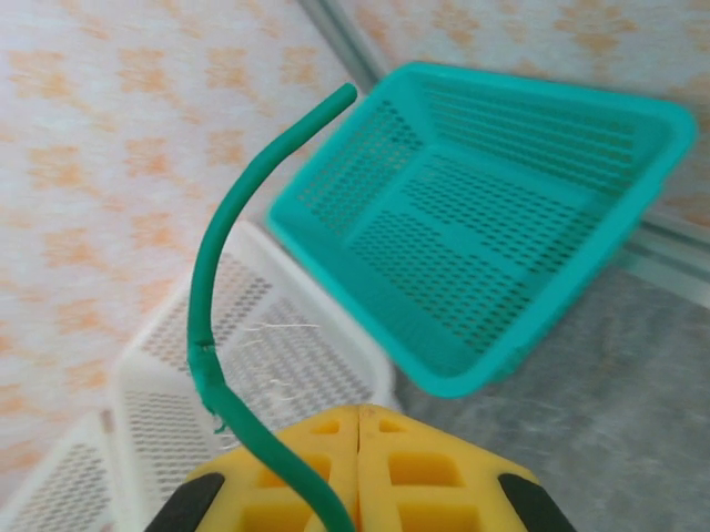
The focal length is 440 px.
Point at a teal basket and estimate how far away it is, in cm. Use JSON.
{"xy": [472, 194], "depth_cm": 49.6}
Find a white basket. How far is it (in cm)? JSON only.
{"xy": [296, 357], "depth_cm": 51.1}
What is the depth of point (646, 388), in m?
0.31
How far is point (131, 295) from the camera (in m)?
0.57
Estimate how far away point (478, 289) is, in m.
0.43
